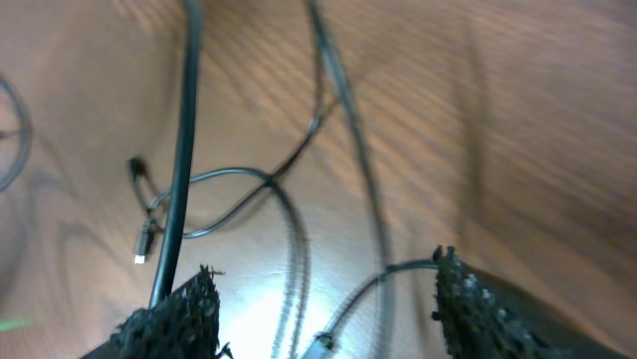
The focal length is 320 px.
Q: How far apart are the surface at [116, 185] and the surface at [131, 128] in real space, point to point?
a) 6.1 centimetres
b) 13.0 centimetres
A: a
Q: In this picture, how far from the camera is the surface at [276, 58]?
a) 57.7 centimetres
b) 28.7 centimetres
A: b
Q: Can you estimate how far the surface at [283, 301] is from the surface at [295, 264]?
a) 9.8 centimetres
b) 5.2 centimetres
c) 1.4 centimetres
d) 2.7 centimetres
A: d
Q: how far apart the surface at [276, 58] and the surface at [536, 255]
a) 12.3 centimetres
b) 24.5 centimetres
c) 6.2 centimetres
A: b
